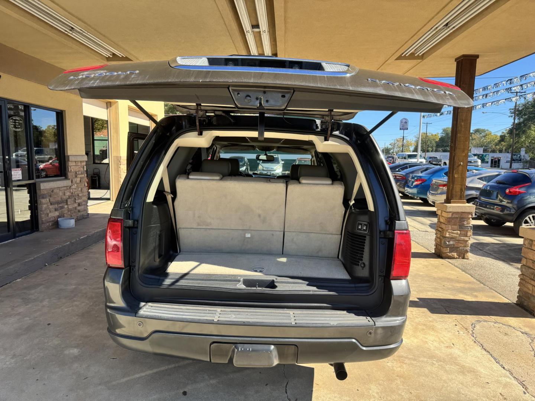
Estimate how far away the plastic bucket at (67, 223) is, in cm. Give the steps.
Edge pixels: (57, 223), (74, 222)
Real size ≈ 33.1 cm
Size in pixels = √((74 - 57)² + (223 - 222)²) = 17 px
Focal length ≈ 340 px
Depth = focal length × real size / size in pixels = 340 × 33.1 / 17 = 662.0 cm
